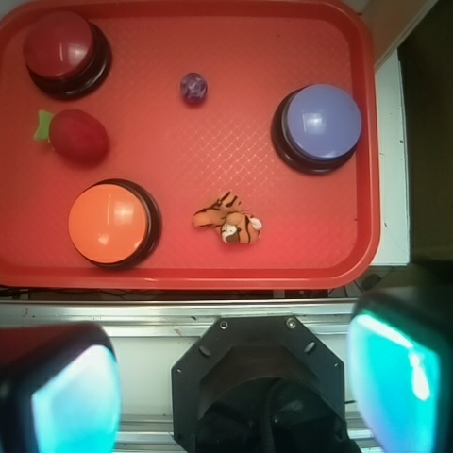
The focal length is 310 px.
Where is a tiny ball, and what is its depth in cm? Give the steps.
Pixel: (193, 88)
Edge pixels: (180, 89), (207, 89)
Size in pixels = 207 − 180 = 27 px
Physical size ≈ 2.5 cm
Depth = focal length × physical size / size in pixels = 310 × 2.5 / 27 = 28.7 cm
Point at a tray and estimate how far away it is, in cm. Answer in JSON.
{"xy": [367, 168], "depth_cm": 30.0}
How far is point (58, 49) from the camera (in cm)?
27.4
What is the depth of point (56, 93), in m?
0.297
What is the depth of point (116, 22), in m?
0.314
